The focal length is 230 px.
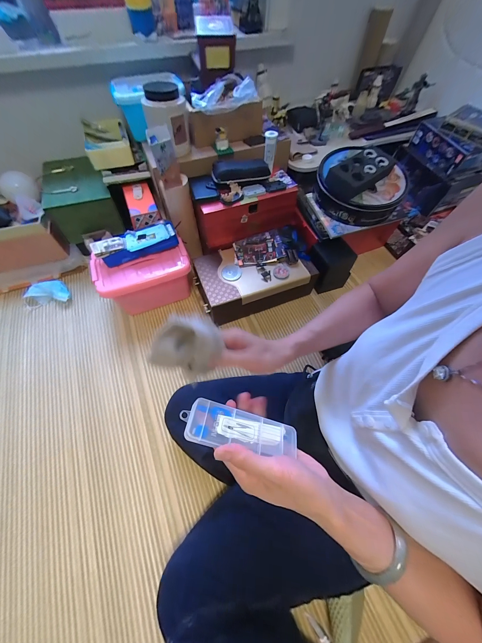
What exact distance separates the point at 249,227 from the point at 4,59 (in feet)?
2.543

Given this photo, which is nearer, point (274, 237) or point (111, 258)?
point (111, 258)

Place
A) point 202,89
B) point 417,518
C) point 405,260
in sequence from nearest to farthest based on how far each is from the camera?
point 417,518, point 405,260, point 202,89

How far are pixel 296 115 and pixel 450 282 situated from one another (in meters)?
0.919

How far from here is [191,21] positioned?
0.722m

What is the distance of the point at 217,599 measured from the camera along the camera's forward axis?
1.232ft

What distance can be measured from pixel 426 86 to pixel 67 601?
1728 millimetres

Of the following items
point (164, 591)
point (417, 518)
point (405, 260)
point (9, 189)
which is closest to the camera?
point (417, 518)

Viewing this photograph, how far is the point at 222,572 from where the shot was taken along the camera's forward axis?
390 millimetres

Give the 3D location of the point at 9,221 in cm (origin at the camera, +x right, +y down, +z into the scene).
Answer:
(-68.3, -29.6, 67.9)

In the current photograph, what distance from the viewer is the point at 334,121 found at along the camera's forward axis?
2.658 ft

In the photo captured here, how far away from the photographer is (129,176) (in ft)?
2.351

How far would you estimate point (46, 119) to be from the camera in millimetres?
740

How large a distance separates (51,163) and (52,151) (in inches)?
2.66

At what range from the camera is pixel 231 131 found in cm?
71.7

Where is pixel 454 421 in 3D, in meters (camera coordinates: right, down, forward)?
(0.167, 0.078, 0.180)

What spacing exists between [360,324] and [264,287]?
0.345 meters

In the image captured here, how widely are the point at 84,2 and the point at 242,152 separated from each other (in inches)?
20.60

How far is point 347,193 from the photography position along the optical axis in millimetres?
630

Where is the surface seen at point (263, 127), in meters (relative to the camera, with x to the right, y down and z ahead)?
(0.072, -0.624, 0.741)

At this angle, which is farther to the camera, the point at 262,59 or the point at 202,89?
the point at 262,59

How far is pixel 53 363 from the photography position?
65.2 centimetres
